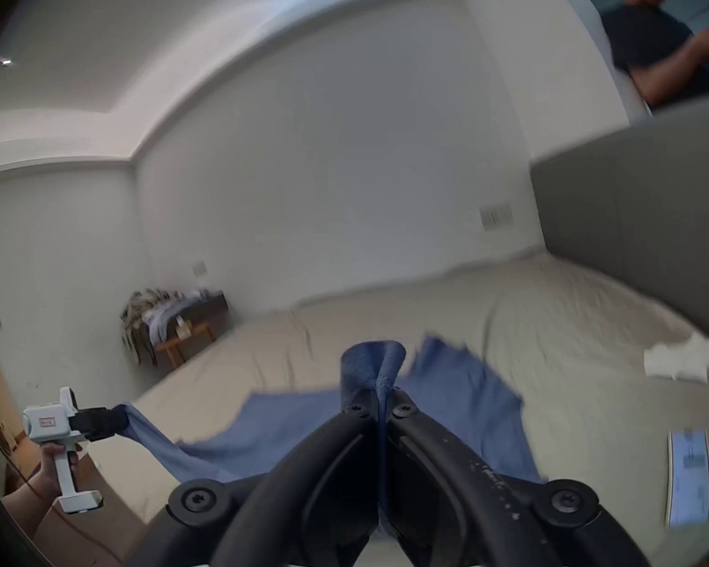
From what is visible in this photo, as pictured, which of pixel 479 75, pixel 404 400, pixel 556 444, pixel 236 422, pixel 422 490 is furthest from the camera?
pixel 479 75

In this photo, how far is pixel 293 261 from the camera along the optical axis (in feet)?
5.57

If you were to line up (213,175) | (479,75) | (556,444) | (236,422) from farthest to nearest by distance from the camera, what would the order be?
(213,175) > (479,75) > (236,422) > (556,444)

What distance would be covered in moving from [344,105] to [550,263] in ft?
4.69

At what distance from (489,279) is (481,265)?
11.23 inches

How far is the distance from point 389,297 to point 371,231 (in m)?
0.42

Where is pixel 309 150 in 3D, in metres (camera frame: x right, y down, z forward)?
(-0.298, -0.812, 1.465)

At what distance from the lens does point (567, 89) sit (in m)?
0.54

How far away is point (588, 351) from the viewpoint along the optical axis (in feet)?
1.30

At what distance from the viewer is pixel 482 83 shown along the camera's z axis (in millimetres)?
1063

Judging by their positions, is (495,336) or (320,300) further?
(320,300)

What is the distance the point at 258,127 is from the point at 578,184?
6.075 ft

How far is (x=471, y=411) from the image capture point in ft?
1.37

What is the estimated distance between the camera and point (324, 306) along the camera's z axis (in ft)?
4.99

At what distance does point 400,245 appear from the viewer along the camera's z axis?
4.811 ft

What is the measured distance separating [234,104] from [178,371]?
180.9cm

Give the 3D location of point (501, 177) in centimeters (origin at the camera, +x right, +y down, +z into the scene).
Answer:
(79.0, -58.7, 119.1)

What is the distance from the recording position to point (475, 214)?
129.4 centimetres

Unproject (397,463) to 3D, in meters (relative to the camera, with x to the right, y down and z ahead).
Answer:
(0.013, 0.064, 0.077)

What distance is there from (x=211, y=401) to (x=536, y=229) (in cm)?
173.5

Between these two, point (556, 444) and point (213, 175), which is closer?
point (556, 444)

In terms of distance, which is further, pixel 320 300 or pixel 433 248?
pixel 320 300

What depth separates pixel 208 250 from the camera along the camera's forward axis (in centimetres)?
189.9
